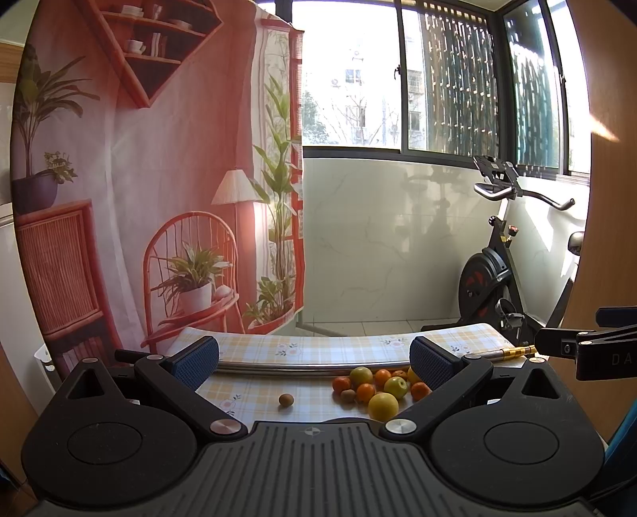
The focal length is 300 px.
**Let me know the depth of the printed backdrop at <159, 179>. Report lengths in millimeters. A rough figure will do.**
745 mm

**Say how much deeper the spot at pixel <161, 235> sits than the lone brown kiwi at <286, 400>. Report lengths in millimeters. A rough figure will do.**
263 mm

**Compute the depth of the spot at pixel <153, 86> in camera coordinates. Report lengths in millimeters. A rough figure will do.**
637 mm

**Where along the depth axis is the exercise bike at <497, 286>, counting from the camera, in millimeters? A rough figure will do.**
1245 mm

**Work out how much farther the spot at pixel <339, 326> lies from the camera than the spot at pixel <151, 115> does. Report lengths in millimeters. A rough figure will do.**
1124 mm

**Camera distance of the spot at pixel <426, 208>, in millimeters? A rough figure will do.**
1650 mm

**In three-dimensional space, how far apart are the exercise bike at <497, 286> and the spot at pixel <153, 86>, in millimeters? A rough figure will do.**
1597 mm

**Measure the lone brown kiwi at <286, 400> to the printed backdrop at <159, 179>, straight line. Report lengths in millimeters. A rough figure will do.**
675 mm

